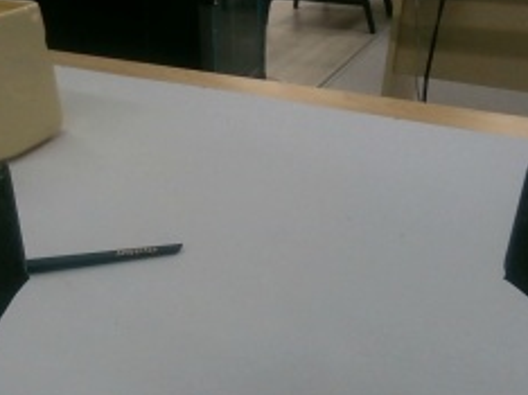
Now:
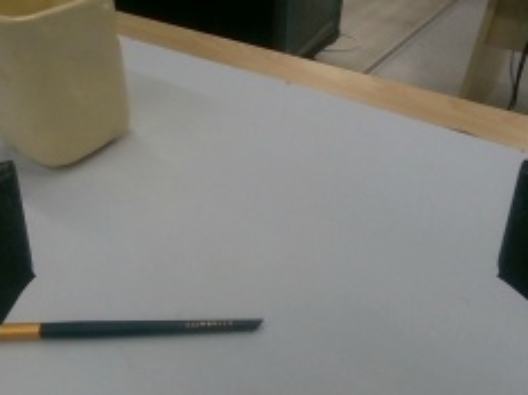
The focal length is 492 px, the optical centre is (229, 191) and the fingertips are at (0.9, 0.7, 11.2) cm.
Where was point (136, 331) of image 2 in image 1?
[75, 263]
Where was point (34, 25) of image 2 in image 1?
out of view
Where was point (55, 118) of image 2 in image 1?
out of view
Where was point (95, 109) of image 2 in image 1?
[31, 107]
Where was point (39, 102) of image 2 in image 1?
out of view
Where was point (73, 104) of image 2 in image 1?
[11, 101]
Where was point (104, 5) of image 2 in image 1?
[33, 16]
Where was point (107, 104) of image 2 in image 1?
[42, 104]
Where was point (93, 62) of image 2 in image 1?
[27, 63]
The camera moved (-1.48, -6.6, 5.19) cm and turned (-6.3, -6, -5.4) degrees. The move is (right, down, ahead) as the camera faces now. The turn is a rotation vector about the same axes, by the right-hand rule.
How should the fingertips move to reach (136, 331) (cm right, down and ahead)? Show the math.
Match in image 1: (75, 263)
Lens distortion: small
Corrected for the turn = (75, 263) rotated by (6.3, 6, 5.4) degrees = (128, 195)
Parallax in y = 195 - 331 = -136 px
Pixels from centre = 195 - 191 = 4 px
Depth = (focal length × move down - pixels from centre × move ahead) / parallax = (492 × (-6.6) - 4 × 5.19) / (-136) = (-3247.2 - 20.76) / (-136) = -3267.96 / (-136) = 24.0 cm
Right of the camera = (x - centre x) × depth / focal length = (136 - 229) × 24.0 / 492 = -4.5 cm
Down from the camera = (y - centre y) × depth / focal length = (331 - 191) × 24.0 / 492 = 6.8 cm
From the fingertips = (right, down, depth) - fingertips = (-4.5, 6.8, 24.0) - (0.9, 0.7, 11.2) = (-5.4, 6.1, 12.8) cm
If I closed now, would that point be between the fingertips? no
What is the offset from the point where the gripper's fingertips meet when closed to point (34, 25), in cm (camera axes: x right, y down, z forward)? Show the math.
Match in image 1: out of view, so can't triangulate
Depth by eye ≈ 28.3 cm
Right of the camera = (x - centre x) × depth / focal length = (34 - 229) × 28.3 / 492 = -11.2 cm
Down from the camera = (y - centre y) × depth / focal length = (25 - 191) × 28.3 / 492 = -9.5 cm
From the fingertips = (right, down, depth) - fingertips = (-11.2, -9.5, 28.3) - (0.9, 0.7, 11.2) = (-12.1, -10.2, 17.1) cm
If I closed now, would that point be between the fingertips? no
